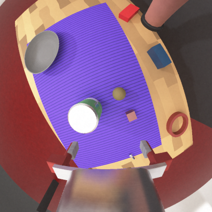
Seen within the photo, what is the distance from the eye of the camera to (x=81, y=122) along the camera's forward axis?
0.22m

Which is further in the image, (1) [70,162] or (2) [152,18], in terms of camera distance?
(1) [70,162]

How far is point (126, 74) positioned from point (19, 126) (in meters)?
1.82

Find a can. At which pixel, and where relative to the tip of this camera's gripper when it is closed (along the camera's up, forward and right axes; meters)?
(85, 115), offset (0.034, 0.082, -0.050)

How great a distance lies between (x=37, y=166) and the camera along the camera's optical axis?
1.38 meters

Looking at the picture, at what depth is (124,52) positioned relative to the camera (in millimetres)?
285

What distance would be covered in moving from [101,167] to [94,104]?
1.001 feet

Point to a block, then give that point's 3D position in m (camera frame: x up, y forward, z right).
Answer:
(159, 56), at (0.145, 0.240, 0.155)

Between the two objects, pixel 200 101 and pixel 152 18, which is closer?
pixel 152 18

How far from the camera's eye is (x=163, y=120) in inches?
12.76

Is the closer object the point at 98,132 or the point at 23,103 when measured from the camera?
the point at 98,132

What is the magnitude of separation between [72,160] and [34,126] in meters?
0.76

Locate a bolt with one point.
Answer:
[131,156]

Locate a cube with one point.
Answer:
[131,115]

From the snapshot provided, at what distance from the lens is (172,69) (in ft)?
0.94

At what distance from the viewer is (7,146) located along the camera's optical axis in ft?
4.50

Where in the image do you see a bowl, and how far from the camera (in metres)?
(41, 51), 0.287 metres

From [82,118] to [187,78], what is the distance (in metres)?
0.58

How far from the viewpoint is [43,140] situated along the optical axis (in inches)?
48.26

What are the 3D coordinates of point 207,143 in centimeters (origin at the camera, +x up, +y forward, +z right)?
(-74.7, 114.2, 202.0)

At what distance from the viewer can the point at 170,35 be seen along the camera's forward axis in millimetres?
356

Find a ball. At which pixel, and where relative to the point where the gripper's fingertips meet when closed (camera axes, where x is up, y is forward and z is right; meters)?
(119, 93), offset (0.089, 0.139, 0.031)

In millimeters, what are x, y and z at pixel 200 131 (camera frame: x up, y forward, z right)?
(-427, 1097, 1579)
